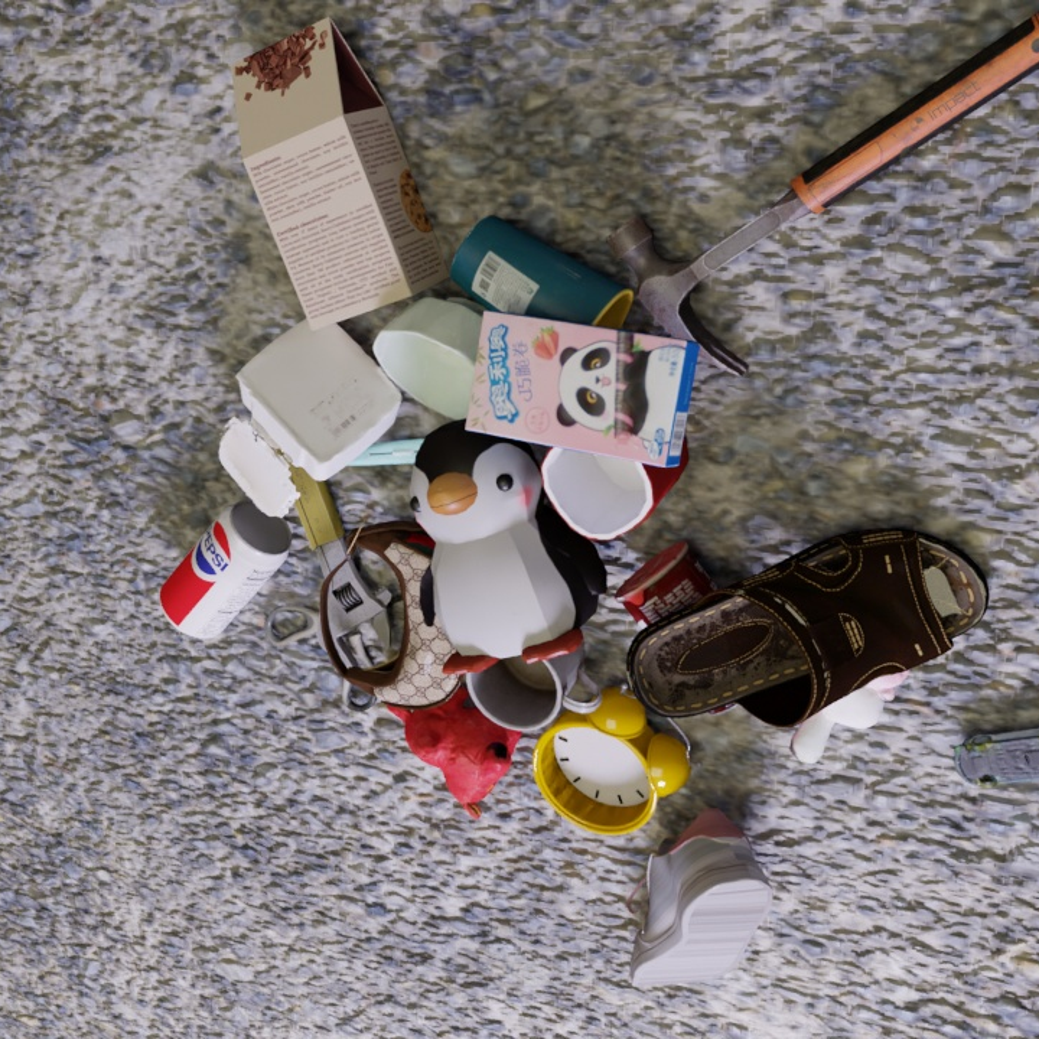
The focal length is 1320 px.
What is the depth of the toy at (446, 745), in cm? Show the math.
Opposite edges: (388, 707), (478, 805)
Real size parallel to the image plane ≈ 11.8 cm
Apparent size = sqrt((478 - 388)^2 + (805 - 707)^2) = 133 px
Depth = focal length * real size / apparent size = 1320 * 11.8 / 133 = 117.1 cm
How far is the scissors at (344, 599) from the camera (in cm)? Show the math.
Opposite edges: (344, 544), (272, 641)
Real size parallel to the image plane ≈ 11.1 cm
Apparent size = sqrt((344 - 272)^2 + (641 - 544)^2) = 121 px
Depth = focal length * real size / apparent size = 1320 * 11.1 / 121 = 121.1 cm
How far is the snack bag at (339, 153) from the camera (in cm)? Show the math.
Opposite edges: (278, 43), (382, 307)
Real size parallel to the image plane ≈ 21.6 cm
Apparent size = sqrt((382 - 278)^2 + (307 - 43)^2) = 284 px
Depth = focal length * real size / apparent size = 1320 * 21.6 / 284 = 100.4 cm
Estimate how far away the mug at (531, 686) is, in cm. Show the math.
Opposite edges: (465, 683), (582, 669)
Real size parallel to the image plane ≈ 9.9 cm
Apparent size = sqrt((582 - 465)^2 + (683 - 669)^2) = 118 px
Depth = focal length * real size / apparent size = 1320 * 9.9 / 118 = 110.7 cm
